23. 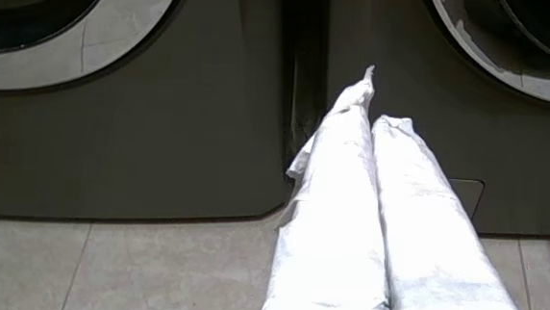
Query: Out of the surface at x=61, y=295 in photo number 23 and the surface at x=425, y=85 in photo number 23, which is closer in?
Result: the surface at x=425, y=85 in photo number 23
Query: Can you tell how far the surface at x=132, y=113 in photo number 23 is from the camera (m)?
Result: 0.823 m
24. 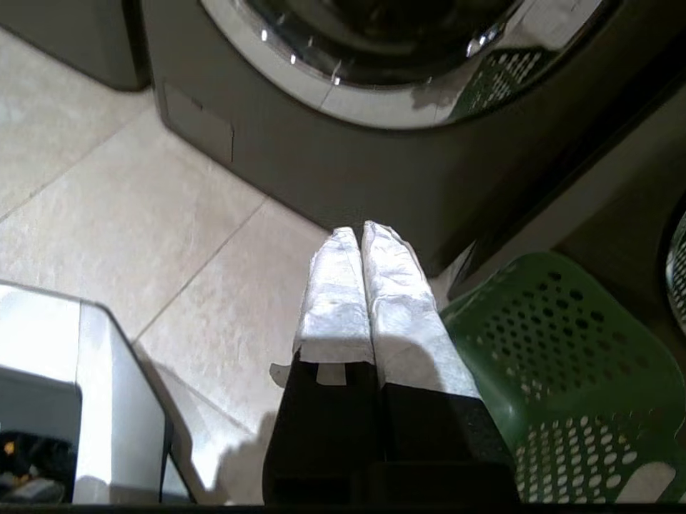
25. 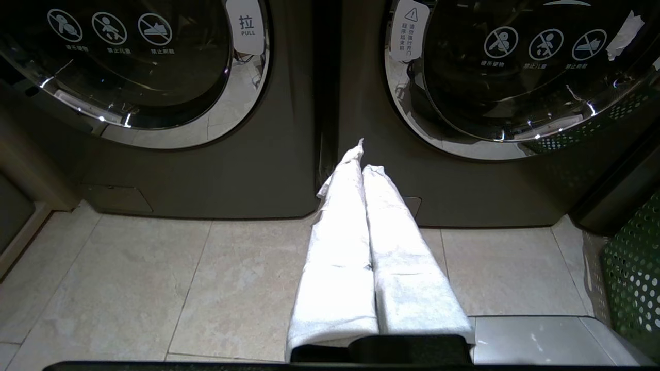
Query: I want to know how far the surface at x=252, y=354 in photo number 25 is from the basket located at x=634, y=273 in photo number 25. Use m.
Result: 0.908 m
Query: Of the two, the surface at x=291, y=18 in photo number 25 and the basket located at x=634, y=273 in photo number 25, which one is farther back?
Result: the basket located at x=634, y=273 in photo number 25
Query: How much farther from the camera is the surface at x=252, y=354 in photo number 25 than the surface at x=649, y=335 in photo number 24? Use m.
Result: 0.182 m
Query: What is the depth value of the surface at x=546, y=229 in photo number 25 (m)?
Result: 1.005 m
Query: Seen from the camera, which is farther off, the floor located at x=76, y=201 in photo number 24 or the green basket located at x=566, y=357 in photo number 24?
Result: the floor
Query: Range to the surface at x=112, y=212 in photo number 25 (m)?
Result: 0.988 m
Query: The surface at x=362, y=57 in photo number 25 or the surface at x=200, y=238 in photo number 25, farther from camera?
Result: the surface at x=200, y=238 in photo number 25
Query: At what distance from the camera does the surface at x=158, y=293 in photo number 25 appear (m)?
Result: 0.870 m
